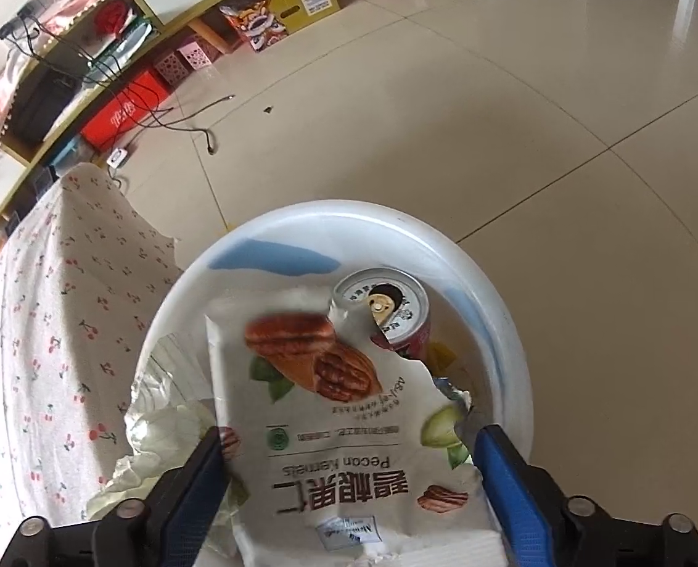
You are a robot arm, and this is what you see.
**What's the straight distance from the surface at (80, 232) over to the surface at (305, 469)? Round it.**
31 cm

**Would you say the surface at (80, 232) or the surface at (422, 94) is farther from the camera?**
The surface at (422, 94), I'd say.

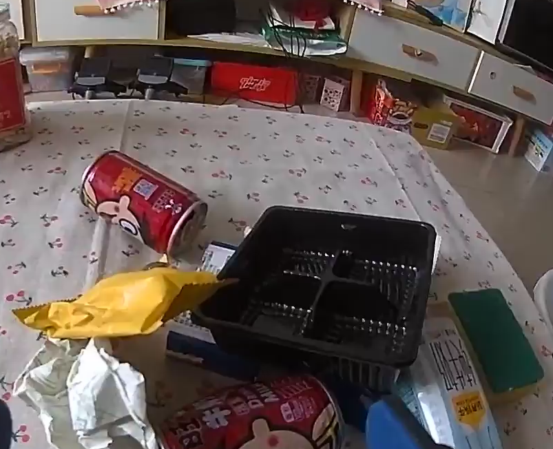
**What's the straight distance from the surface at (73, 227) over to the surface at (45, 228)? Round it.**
2 cm

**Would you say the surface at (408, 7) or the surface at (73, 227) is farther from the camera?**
The surface at (408, 7), I'd say.

